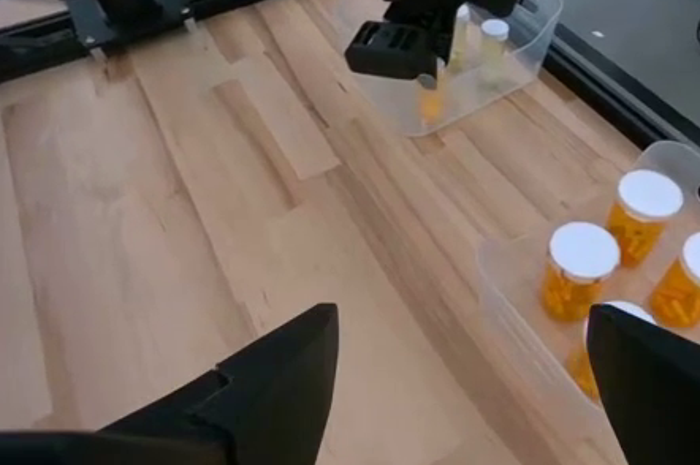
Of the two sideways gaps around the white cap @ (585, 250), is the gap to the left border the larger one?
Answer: yes
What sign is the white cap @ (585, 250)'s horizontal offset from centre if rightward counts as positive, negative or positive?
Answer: positive
